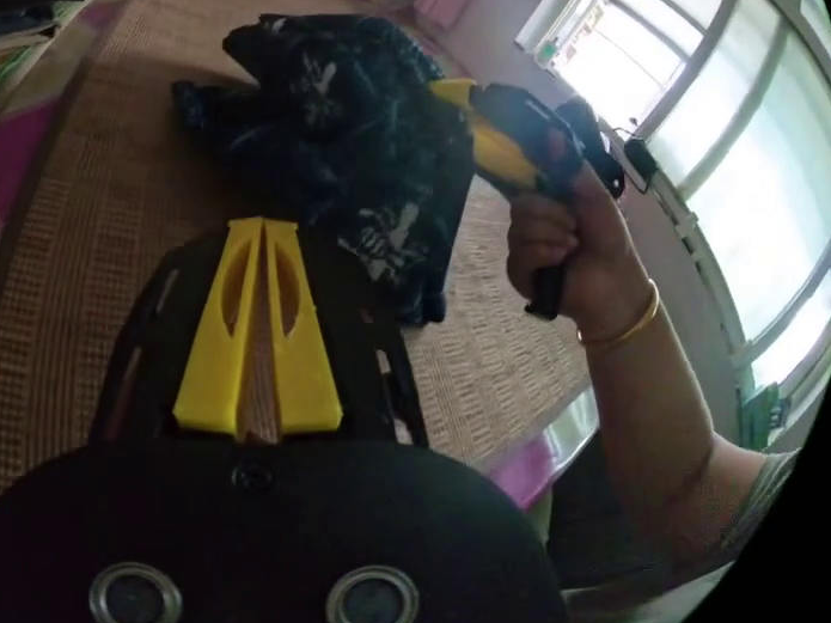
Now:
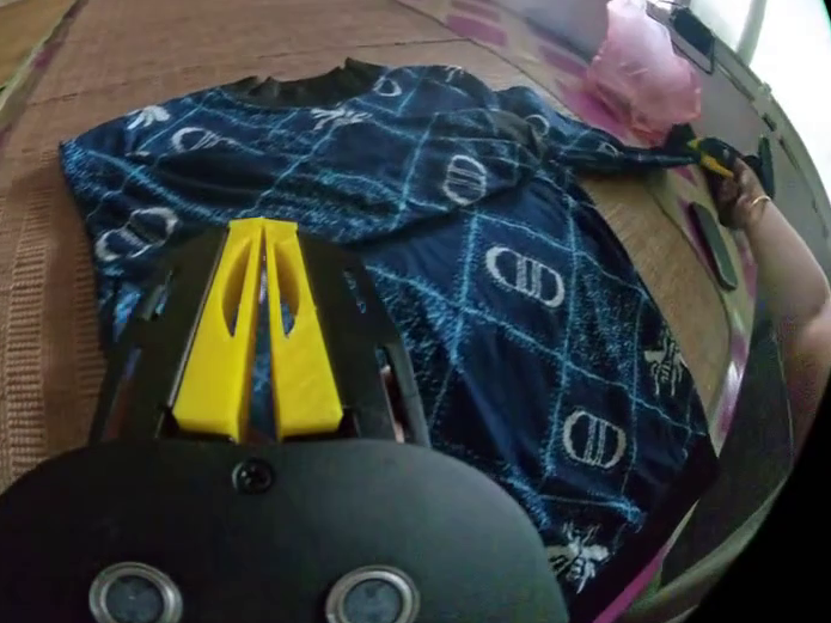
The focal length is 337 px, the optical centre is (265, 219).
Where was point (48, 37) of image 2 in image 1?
out of view
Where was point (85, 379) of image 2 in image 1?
[202, 150]
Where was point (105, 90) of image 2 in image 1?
[205, 22]
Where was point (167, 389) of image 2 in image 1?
on the gripper
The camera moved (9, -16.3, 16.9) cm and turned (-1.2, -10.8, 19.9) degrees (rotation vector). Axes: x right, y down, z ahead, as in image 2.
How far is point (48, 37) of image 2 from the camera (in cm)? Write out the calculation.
Match in image 1: out of view, so can't triangulate
Estimated depth ≈ 61.0 cm
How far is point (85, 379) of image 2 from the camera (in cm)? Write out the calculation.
Match in image 1: (202, 150)
Lens distortion: too large to triangulate
Estimated depth ≈ 18.0 cm
